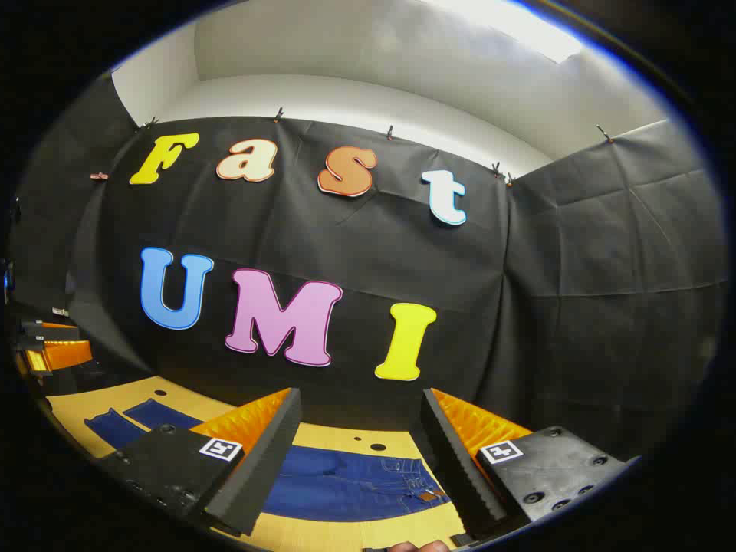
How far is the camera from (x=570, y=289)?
1.777ft

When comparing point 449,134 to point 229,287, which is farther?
point 449,134

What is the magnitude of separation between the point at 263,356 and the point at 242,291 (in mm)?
235

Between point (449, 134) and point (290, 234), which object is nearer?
point (290, 234)

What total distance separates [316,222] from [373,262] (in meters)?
0.226

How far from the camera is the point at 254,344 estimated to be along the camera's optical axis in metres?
0.664

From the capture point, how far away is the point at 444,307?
0.748 meters

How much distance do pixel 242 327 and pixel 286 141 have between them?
30.11 inches

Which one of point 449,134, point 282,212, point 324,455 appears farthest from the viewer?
point 449,134

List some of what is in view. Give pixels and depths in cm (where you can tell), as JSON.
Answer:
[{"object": "jeans", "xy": [345, 479]}, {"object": "table", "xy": [345, 441], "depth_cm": 62.2}]

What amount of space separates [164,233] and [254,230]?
0.362 m

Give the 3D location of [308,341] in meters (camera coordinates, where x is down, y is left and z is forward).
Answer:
(0.220, 0.175, 0.685)

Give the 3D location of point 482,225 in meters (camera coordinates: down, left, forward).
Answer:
(-0.214, -0.422, 0.814)

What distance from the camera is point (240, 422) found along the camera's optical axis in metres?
0.085

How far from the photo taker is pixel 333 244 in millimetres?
726

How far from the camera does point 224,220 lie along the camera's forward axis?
26.91 inches

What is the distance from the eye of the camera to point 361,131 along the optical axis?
0.822 meters

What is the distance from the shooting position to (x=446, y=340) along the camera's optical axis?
740 millimetres
